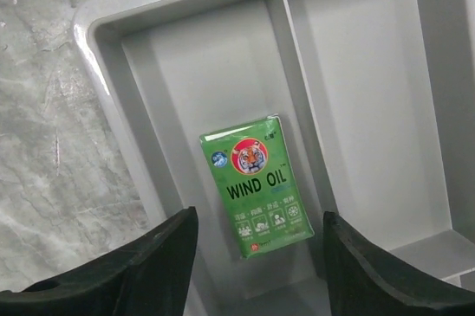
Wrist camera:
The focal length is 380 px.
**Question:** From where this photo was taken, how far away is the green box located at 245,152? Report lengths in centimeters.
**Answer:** 15 centimeters.

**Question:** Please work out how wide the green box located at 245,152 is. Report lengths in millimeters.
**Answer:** Somewhere near 31 millimeters.

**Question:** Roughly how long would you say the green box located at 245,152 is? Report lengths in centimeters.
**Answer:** I'd say 6 centimeters.

